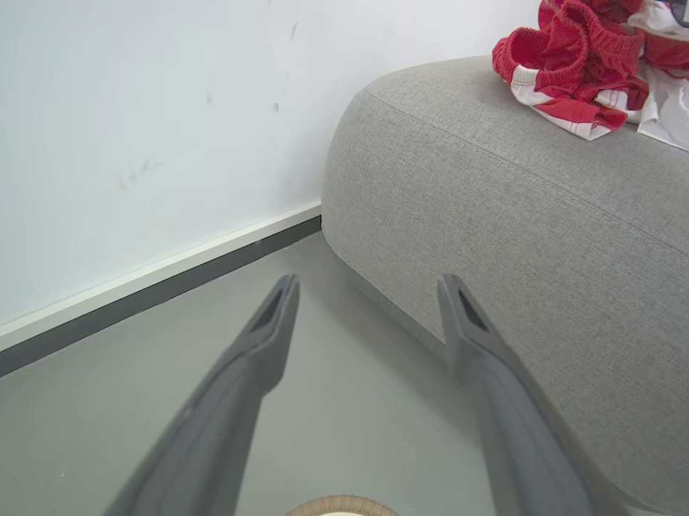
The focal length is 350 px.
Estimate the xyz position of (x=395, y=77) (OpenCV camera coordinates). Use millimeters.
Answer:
(60, -212, 407)

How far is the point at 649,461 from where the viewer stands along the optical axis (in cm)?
27.3

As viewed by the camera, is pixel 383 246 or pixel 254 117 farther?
pixel 254 117

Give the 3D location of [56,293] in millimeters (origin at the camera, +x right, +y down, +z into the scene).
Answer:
(-352, 43, 430)

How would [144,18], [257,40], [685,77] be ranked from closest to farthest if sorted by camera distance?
[685,77] → [144,18] → [257,40]

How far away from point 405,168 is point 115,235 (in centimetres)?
36.6

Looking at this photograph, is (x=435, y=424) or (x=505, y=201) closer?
(x=505, y=201)

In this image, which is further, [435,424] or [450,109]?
[435,424]

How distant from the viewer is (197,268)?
1.818 ft

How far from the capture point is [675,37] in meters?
0.27

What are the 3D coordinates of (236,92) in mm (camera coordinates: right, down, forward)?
(-136, -211, 454)

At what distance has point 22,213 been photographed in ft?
1.20

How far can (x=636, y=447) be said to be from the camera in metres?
0.28

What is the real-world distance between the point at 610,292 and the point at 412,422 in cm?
29.5

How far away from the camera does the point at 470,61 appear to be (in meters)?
0.44

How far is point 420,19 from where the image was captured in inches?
23.61

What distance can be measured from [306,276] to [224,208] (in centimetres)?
17.7

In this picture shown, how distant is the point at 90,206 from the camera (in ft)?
1.33

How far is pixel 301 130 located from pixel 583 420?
0.53 meters

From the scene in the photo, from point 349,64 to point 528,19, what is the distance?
582 mm

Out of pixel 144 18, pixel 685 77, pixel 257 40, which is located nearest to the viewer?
pixel 685 77

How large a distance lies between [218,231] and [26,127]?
25.6 centimetres

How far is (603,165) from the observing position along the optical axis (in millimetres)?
282
